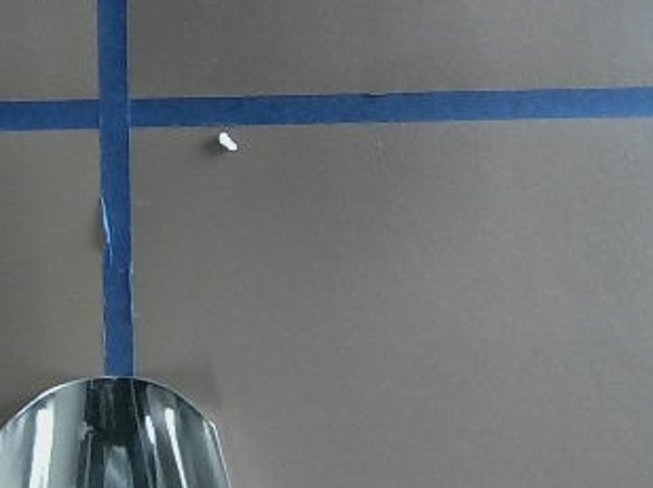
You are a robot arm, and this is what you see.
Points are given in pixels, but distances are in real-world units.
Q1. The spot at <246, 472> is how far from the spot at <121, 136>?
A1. approx. 12.1 centimetres

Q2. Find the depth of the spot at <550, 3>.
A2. approx. 34.5 centimetres

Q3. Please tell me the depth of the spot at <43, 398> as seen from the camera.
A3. approx. 31.0 centimetres

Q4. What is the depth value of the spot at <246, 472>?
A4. approx. 33.0 centimetres

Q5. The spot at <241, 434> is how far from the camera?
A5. approx. 33.0 centimetres

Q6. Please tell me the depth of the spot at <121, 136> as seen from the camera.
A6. approx. 32.4 centimetres

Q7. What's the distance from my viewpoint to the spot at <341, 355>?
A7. approx. 33.5 centimetres

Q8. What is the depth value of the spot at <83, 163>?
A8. approx. 32.2 centimetres

